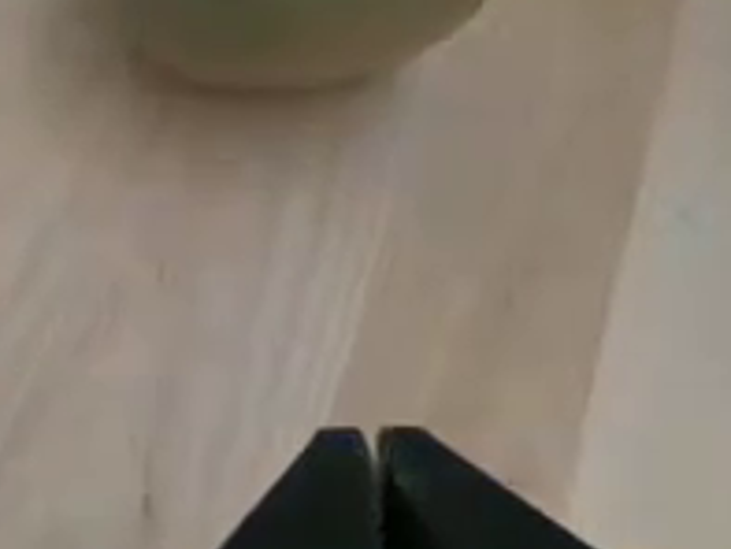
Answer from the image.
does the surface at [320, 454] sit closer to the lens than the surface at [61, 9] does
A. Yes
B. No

A.

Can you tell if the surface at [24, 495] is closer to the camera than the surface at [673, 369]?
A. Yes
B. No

A.

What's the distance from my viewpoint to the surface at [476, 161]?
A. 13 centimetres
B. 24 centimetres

B.

